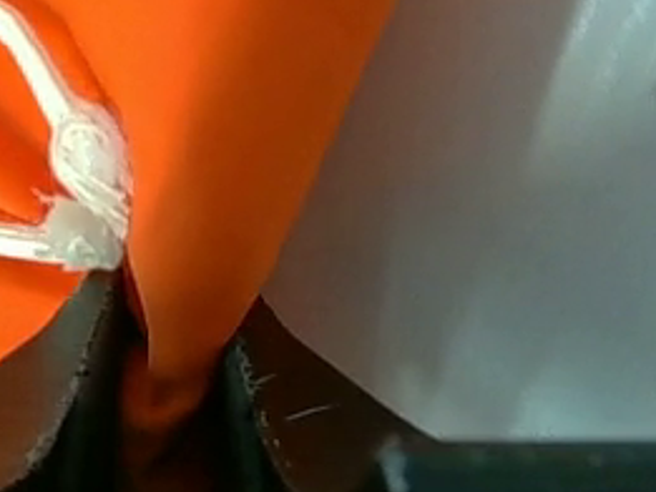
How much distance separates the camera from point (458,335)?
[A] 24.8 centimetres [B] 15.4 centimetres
B
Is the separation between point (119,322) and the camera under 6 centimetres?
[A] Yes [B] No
B
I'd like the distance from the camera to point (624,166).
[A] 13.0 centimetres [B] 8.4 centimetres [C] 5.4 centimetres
A
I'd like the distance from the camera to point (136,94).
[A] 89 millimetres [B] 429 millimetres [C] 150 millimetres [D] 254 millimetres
C
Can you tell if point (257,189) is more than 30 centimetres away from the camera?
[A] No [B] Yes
A
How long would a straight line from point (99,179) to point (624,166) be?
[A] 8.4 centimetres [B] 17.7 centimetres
A
